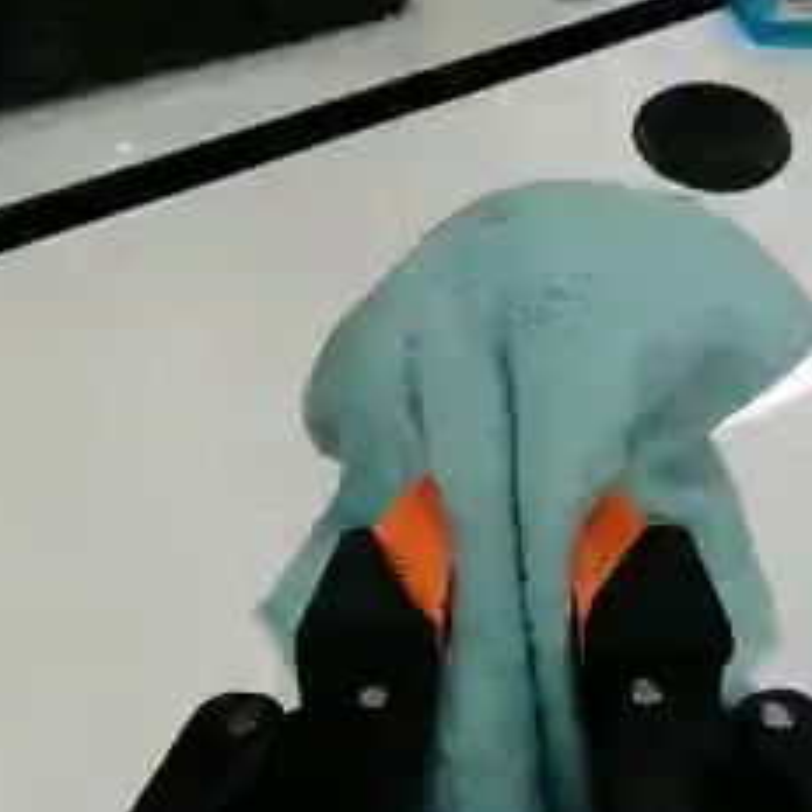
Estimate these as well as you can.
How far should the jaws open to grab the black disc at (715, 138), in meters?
0.089 meters

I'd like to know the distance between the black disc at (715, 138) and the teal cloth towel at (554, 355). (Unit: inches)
15.0 inches

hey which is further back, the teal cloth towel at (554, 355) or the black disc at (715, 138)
the black disc

